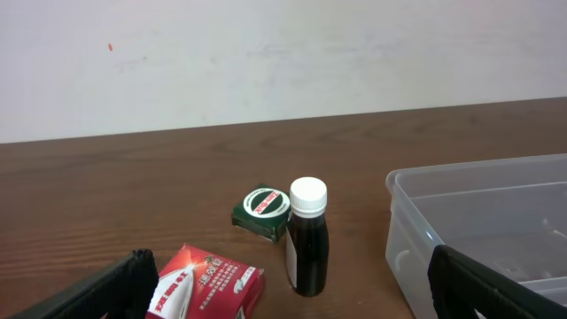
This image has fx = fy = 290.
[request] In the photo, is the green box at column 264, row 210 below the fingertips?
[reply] no
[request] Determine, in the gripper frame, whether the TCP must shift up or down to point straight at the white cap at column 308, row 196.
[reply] down
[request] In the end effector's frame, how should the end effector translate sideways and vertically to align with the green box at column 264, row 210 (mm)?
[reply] 25 mm to the left / 130 mm down
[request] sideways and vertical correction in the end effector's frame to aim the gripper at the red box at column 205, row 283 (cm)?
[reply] 6.7 cm to the left / 13.0 cm down
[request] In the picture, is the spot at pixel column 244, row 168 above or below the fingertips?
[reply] above
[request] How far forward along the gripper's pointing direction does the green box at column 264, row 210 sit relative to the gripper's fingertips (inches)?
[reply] approx. 8.2 in
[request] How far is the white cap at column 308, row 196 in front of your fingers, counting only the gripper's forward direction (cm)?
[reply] approx. 11.7 cm
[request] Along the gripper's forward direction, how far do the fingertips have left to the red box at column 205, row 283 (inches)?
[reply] approx. 4.0 in
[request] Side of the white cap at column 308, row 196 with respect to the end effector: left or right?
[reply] right
